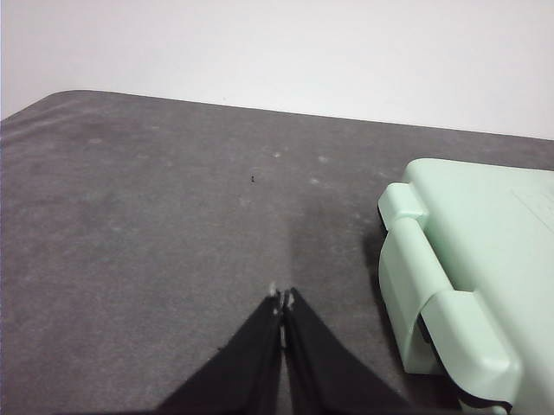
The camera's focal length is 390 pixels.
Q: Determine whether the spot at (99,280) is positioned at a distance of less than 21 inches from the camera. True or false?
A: true
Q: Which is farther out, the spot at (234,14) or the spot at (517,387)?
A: the spot at (234,14)
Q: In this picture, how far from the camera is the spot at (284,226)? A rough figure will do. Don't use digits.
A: fifteen inches
